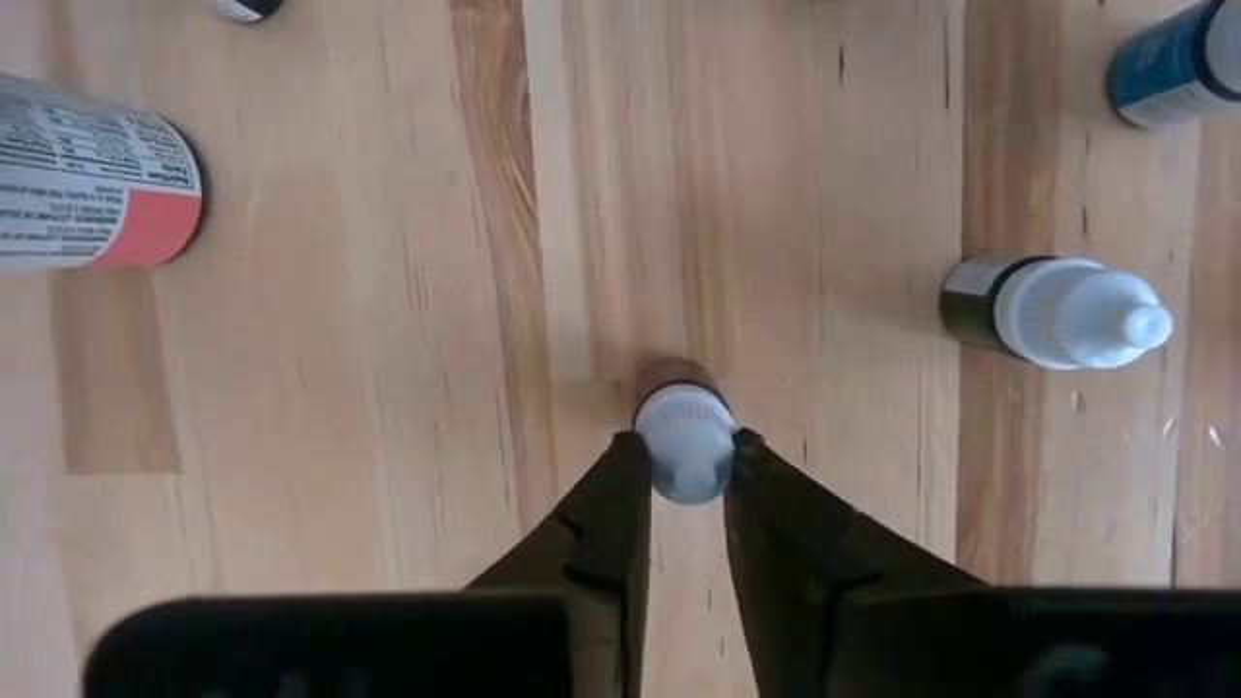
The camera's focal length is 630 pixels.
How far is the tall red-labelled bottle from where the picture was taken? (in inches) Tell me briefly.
Approximately 4.4 in.

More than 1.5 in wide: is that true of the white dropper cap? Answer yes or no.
no

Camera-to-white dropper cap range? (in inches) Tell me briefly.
3.7 in, roughly.

